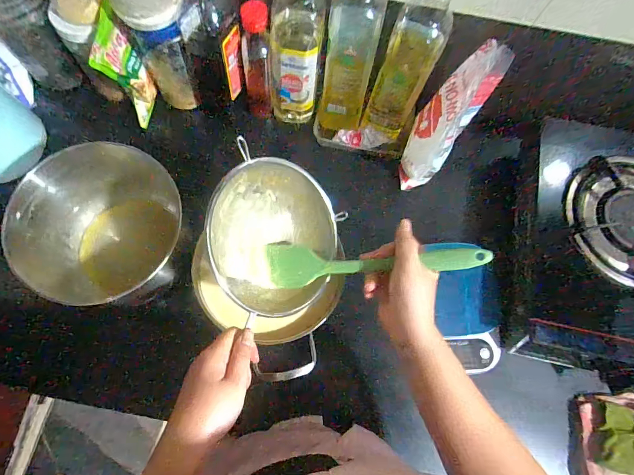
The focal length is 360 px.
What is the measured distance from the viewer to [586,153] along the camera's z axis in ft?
1.836

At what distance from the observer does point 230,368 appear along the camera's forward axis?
326 millimetres

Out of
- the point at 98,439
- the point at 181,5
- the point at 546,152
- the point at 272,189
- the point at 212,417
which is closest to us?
the point at 212,417

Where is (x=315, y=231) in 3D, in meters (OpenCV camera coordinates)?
(-0.004, -0.005, 0.469)

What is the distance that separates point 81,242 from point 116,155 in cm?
15.3

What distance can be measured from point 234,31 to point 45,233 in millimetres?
402

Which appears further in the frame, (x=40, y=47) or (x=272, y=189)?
(x=40, y=47)

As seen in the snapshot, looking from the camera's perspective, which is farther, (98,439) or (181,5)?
(98,439)

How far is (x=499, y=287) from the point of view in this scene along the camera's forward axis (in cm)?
60.6

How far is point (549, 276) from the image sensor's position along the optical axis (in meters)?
0.567

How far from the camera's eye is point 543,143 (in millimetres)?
582

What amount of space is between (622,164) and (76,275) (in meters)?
0.862

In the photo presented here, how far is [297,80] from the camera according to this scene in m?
0.572

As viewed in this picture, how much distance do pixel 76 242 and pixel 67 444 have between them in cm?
110.7

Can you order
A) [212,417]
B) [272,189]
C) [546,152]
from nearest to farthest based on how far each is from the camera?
[212,417]
[272,189]
[546,152]

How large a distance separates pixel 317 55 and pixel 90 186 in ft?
1.316

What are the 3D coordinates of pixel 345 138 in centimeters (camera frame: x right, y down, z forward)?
(4.6, -16.8, 64.0)

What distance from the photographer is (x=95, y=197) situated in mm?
559

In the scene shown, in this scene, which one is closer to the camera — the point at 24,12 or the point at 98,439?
the point at 24,12

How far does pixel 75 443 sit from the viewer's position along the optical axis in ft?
3.947

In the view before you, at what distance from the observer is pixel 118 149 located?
1.797ft

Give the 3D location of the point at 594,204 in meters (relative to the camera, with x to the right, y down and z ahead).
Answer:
(0.413, -0.047, 0.572)

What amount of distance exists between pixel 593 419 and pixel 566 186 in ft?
1.130
